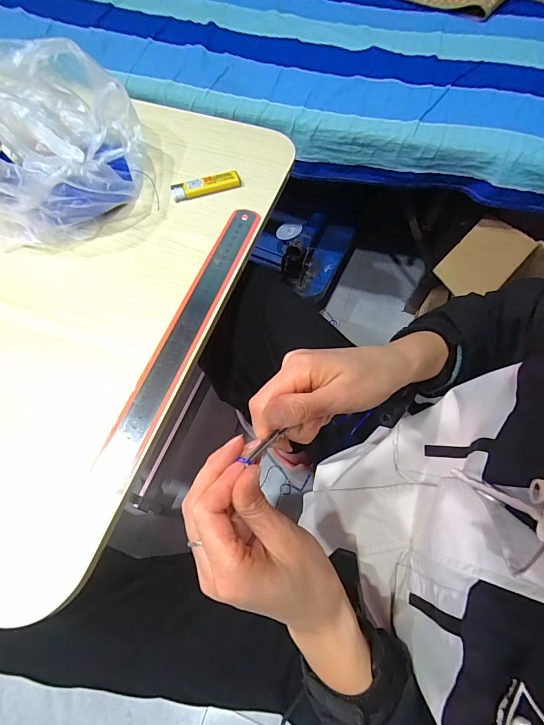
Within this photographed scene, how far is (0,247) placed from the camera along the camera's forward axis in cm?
41.3

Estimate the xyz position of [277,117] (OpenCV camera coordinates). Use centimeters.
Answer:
(0.8, -39.5, 61.0)

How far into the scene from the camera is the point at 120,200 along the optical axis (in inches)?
15.93

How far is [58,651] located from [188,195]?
1.562ft

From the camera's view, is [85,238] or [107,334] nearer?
[107,334]

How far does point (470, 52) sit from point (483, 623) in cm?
81.0

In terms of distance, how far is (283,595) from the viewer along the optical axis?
0.655 feet

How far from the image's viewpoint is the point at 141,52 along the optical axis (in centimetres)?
66.4

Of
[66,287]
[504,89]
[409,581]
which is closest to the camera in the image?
[409,581]

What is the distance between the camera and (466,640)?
0.741ft

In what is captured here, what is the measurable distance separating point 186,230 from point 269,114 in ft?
1.053

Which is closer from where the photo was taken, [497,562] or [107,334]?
[497,562]

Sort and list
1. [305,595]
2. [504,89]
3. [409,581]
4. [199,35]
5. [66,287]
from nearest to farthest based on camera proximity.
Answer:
[305,595], [409,581], [66,287], [504,89], [199,35]

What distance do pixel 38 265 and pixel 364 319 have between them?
0.749m

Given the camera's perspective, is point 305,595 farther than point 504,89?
No

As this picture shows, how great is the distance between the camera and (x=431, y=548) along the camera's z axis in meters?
0.293

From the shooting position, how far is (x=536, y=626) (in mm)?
205

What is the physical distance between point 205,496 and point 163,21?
0.845 meters

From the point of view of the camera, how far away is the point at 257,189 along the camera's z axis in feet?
1.510

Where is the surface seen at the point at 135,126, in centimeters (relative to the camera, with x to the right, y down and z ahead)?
(-15.2, -26.3, 42.2)

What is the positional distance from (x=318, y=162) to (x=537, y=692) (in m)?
0.670

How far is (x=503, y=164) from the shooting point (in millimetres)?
548

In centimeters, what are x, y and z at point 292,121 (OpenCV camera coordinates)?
(3.3, -38.6, 60.6)
